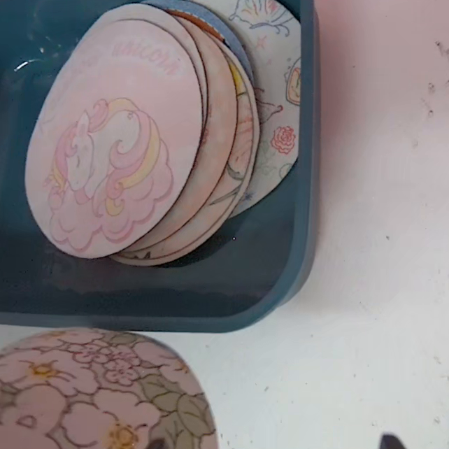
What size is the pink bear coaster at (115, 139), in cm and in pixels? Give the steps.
True span ~ 17.6 cm
Opposite edges: (63, 251), (165, 31)
Span in pixels = sqrt((165 - 63)**2 + (251 - 31)**2) = 242 px
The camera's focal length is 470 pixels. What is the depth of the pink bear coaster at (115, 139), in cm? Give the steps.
Distance = focal length * true span / span in pixels = 470 * 17.6 / 242 = 34.2 cm
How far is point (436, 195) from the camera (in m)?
0.301
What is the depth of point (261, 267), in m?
0.328
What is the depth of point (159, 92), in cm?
35.4
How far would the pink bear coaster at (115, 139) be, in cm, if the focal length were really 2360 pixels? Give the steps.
Distance = focal length * true span / span in pixels = 2360 * 17.6 / 242 = 171.6 cm
